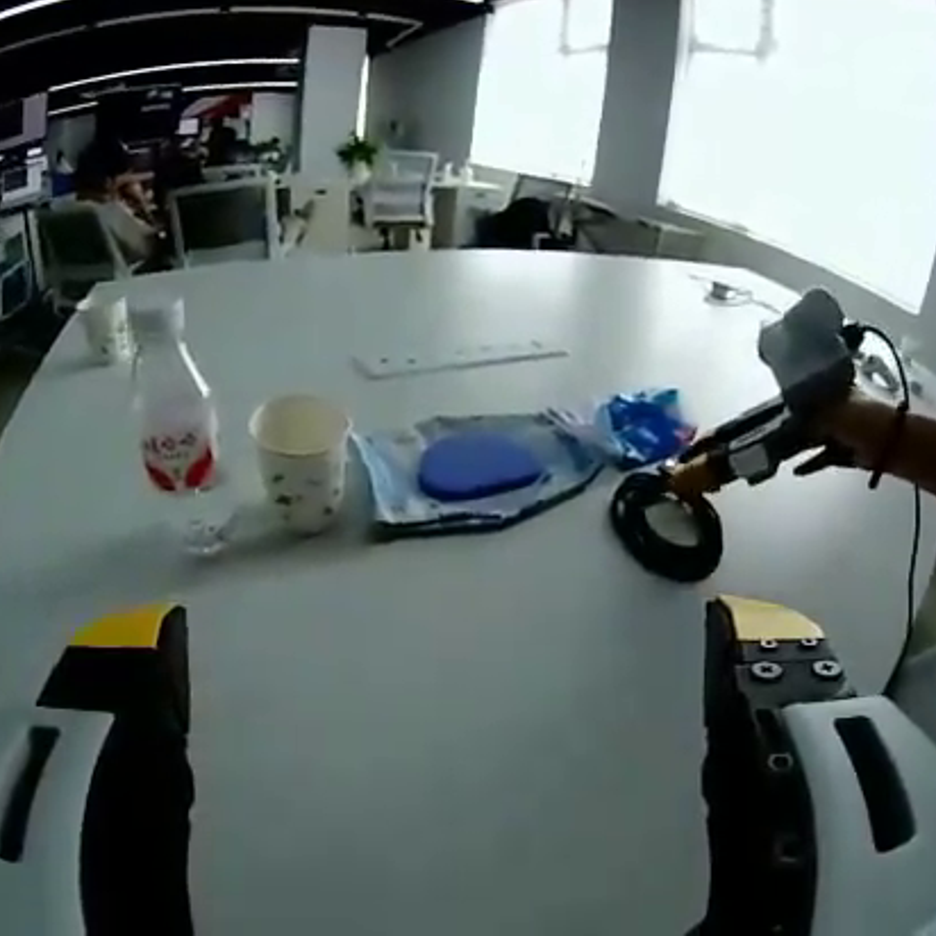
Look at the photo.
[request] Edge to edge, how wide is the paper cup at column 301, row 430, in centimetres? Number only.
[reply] 5.7
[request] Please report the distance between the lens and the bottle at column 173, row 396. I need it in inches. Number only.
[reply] 9.5
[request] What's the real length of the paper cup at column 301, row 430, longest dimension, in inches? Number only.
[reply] 3.8
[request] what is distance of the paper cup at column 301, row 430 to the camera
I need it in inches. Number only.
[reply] 13.3
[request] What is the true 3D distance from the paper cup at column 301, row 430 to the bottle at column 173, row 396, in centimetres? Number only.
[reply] 11.1
